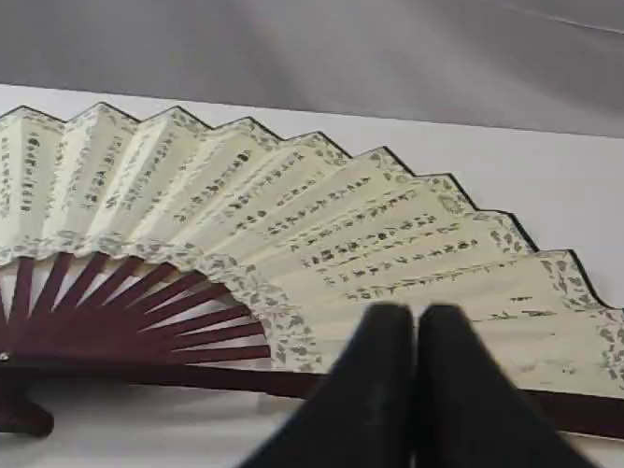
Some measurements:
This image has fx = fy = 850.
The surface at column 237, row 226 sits 518 mm from the camera.
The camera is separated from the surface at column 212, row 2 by 1403 mm.
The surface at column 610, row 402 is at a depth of 397 mm.
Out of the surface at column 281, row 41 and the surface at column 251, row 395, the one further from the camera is the surface at column 281, row 41.
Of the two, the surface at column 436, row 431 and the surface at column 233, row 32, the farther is the surface at column 233, row 32.
